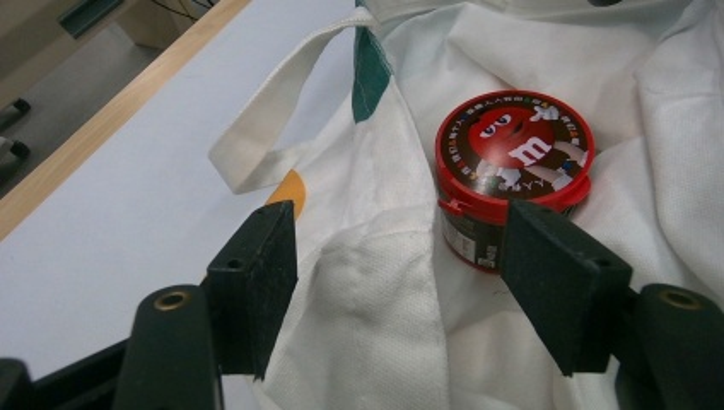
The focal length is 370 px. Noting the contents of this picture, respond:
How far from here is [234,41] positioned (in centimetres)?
39.7

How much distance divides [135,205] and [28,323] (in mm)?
105

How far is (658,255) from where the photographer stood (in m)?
0.127

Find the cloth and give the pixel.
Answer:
(374, 289)

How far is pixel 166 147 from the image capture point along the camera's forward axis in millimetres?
327

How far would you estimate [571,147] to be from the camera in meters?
0.149

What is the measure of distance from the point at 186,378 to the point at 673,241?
15.0cm

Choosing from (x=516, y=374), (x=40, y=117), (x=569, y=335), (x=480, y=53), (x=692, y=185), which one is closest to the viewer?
(x=569, y=335)

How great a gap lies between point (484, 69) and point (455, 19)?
0.046m

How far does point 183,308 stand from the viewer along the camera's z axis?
0.207ft

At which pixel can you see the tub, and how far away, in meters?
(513, 161), 0.150 meters

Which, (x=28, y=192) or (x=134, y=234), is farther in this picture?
(x=28, y=192)

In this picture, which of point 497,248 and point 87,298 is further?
point 87,298

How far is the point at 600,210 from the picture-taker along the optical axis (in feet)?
0.476

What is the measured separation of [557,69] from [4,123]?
216.3 centimetres

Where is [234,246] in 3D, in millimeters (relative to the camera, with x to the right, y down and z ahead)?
(-27, 9, 77)

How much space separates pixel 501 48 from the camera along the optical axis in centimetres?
22.6

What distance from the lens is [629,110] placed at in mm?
173

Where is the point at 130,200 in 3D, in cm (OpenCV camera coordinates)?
(-19.0, -0.4, 30.1)
